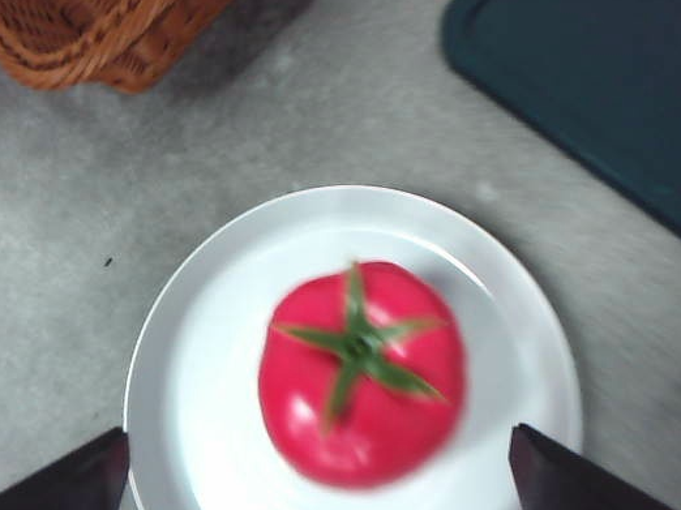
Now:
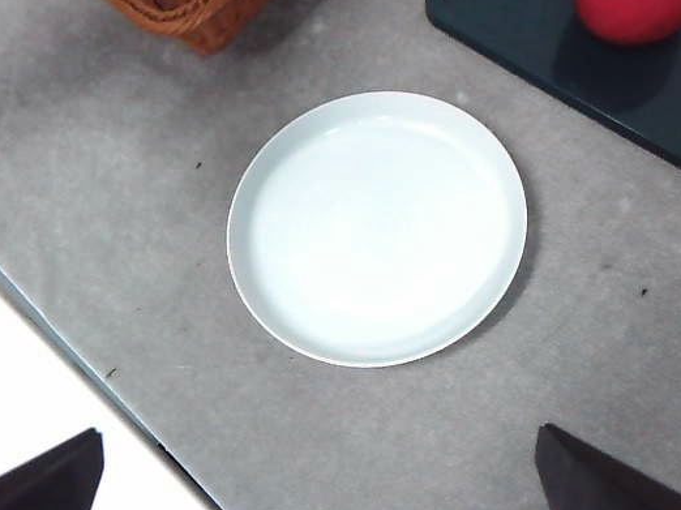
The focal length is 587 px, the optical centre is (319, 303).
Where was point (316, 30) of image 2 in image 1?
[280, 66]
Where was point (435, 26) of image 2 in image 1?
[453, 71]
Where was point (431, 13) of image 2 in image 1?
[447, 53]
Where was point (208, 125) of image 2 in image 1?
[124, 203]
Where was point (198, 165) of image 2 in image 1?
[108, 262]
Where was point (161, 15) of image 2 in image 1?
[37, 59]
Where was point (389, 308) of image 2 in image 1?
out of view
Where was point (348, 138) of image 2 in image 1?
[314, 246]
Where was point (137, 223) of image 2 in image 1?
[22, 343]
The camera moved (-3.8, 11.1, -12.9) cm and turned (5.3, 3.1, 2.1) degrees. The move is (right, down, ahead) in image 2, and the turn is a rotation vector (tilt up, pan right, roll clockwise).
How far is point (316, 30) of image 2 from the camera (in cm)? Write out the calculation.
In image 1: (280, 66)
Lens distortion: small
Without the rotation = (280, 66) rotated by (-5.3, -3.1, -2.1) degrees = (242, 128)
Parallax in y = 128 − 30 = 98 px
Pixels from centre = 128 − 303 = -175 px
Depth = (focal length × move down − pixels from centre × move ahead) / parallax = (587 × 11.1 − (-175) × (-12.9)) / 98 = (6515.7 − 2257.5) / 98 = 4258.2 / 98 = 43.5 cm
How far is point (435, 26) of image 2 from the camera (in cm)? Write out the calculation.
In image 1: (453, 71)
Lens distortion: small
Without the rotation = (453, 71) rotated by (-5.3, -3.1, -2.1) degrees = (409, 130)
Parallax in y = 130 − 26 = 104 px
Pixels from centre = 130 − 303 = -173 px
Depth = (focal length × move down − pixels from centre × move ahead) / parallax = (587 × 11.1 − (-173) × (-12.9)) / 104 = (6515.7 − 2231.7) / 104 = 4284 / 104 = 41.2 cm
